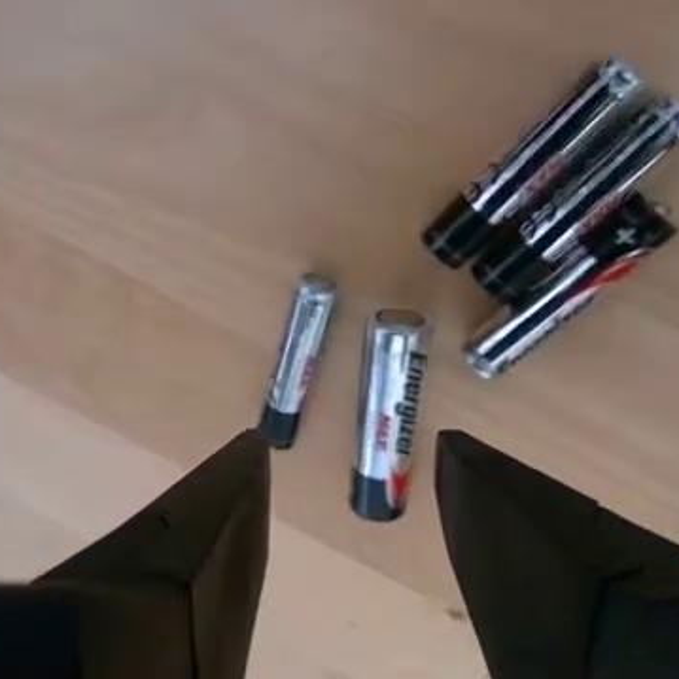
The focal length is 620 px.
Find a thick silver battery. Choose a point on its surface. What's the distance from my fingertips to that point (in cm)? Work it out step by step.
Where the fingertips would meet: at (368, 454), depth ~ 11.0 cm
Thick silver battery: at (392, 411), depth ~ 12.8 cm
Ahead = object depth - fingertip depth = 12.8 - 11.0 = 1.8 cm
Right of the fingertips ~ 0.7 cm
Down from the fingertips ~ -0.6 cm
Straight-line distance = sqrt(ahead**2 + right**2 + down**2) = sqrt(1.8**2 + 0.7**2 + (-0.6)**2) = 2.0 cm
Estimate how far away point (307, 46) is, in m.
0.114
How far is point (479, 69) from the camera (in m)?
0.108
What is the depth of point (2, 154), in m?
0.140
